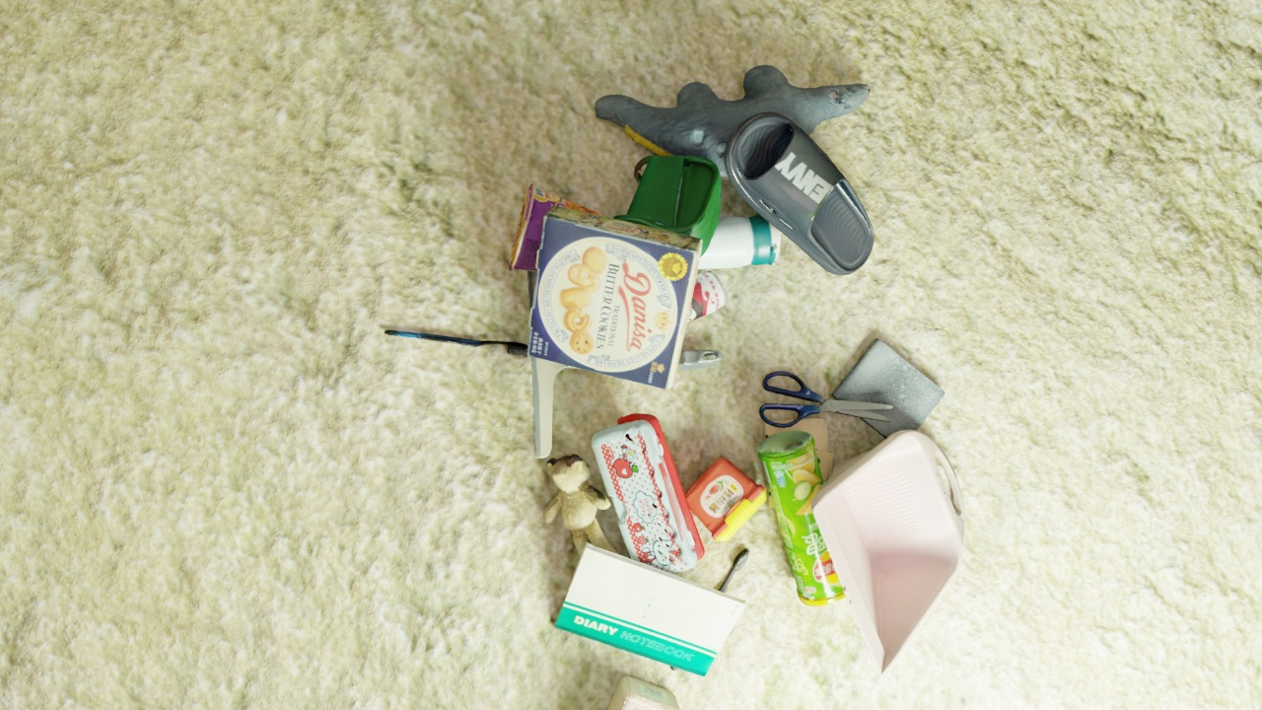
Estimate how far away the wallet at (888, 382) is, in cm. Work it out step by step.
Endpoints: (854, 365), (923, 421)
Actual size: about 11.7 cm
Apparent size = sqrt((923 - 854)^2 + (421 - 365)^2) = 89 px
Focal length: about 900 px
Depth = focal length * actual size / apparent size = 900 * 11.7 / 89 = 118.3 cm
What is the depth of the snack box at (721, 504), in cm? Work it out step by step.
Endpoints: (763, 486), (714, 540)
Actual size: about 9.3 cm
Apparent size = sqrt((763 - 714)^2 + (540 - 486)^2) = 73 px
Depth = focal length * actual size / apparent size = 900 * 9.3 / 73 = 114.7 cm
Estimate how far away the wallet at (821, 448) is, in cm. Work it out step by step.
Endpoints: (766, 436), (829, 436)
Actual size: about 8.2 cm
Apparent size = 829 - 766 = 63 px
Depth = focal length * actual size / apparent size = 900 * 8.2 / 63 = 117.1 cm
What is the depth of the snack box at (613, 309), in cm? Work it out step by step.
Endpoints: (536, 269), (691, 302)
Actual size: about 18.5 cm
Apparent size = sqrt((691 - 536)^2 + (302 - 269)^2) = 158 px
Depth = focal length * actual size / apparent size = 900 * 18.5 / 158 = 105.4 cm
